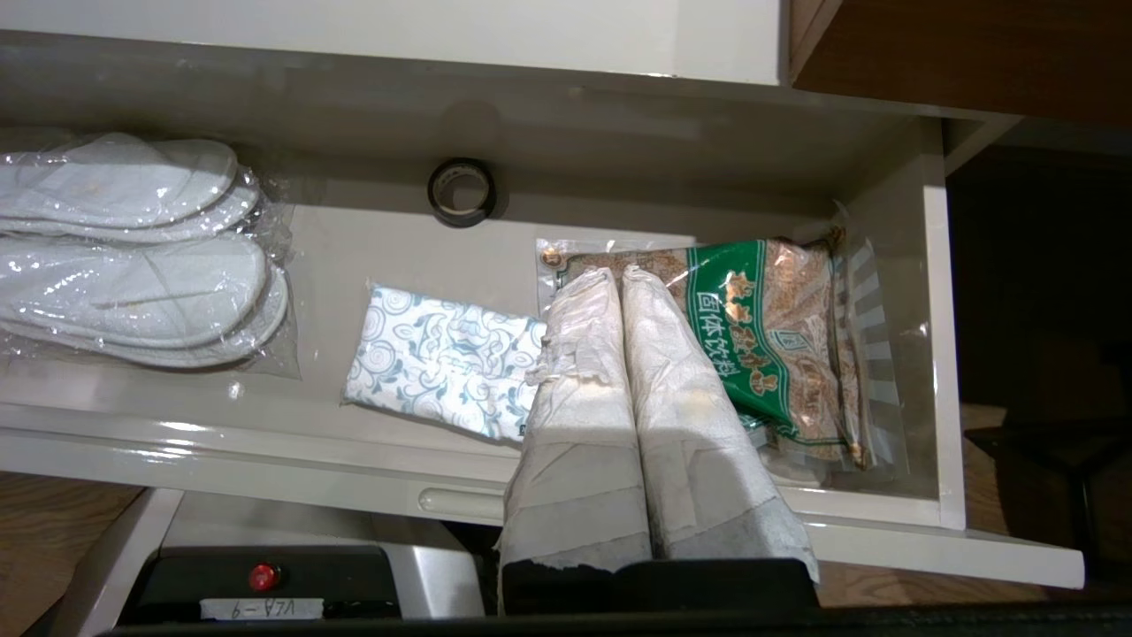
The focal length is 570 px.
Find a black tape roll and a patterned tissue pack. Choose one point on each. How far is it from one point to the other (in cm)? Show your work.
Black tape roll: pixel (462, 189), depth ≈ 53.8 cm
Patterned tissue pack: pixel (443, 358), depth ≈ 47.1 cm
Difference across the image ≈ 15.5 cm
Depth difference = 53.8 - 47.1 = 6.7 cm
Distance = √(difference across the image² + depth difference²) = √(15.5² + 6.7²) = 16.9 cm
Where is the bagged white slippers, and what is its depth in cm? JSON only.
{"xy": [133, 255], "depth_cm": 49.8}
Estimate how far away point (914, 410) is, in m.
0.387
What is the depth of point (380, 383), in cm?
47.1
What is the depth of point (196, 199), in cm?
49.8
